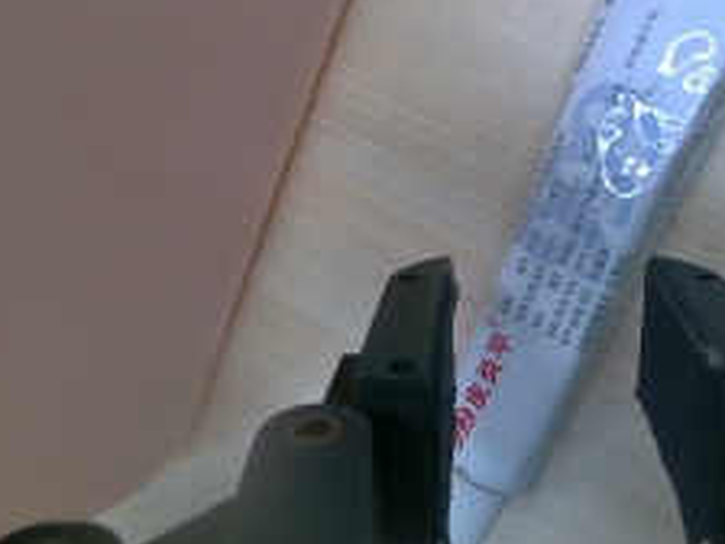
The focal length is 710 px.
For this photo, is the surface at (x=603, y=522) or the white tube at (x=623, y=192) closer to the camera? The white tube at (x=623, y=192).
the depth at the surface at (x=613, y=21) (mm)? 110 mm.
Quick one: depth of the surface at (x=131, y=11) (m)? 0.098 m.
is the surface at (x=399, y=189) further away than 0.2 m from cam No.
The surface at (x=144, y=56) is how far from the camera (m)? 0.104 m.
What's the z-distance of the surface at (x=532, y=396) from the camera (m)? 0.120 m.
